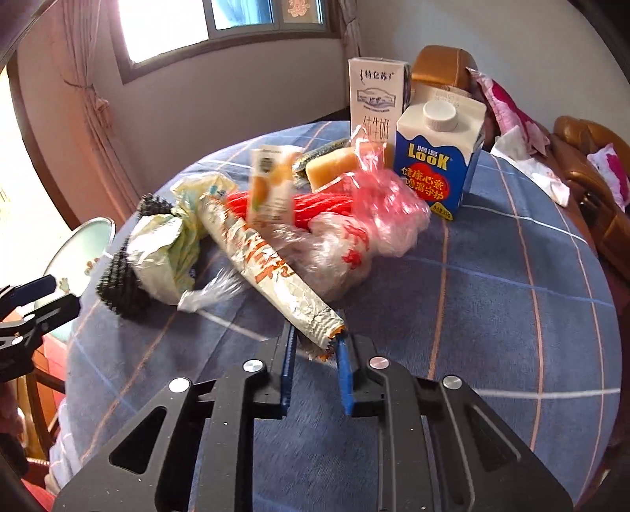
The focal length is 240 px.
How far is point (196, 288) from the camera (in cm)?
17.6
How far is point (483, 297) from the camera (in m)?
0.143
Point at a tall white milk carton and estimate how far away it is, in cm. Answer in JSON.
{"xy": [379, 82], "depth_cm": 17.2}
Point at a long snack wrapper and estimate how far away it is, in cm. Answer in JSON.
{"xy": [254, 258], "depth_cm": 13.0}
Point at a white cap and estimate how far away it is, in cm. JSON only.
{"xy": [440, 114], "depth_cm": 14.9}
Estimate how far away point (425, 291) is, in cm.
15.5
